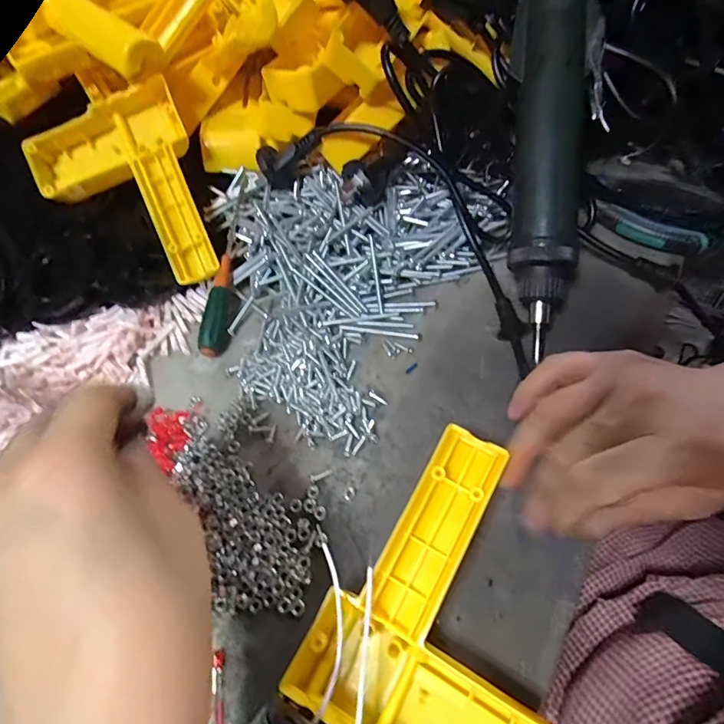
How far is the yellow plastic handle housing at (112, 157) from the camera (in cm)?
34.7
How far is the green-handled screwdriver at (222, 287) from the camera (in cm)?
34.7
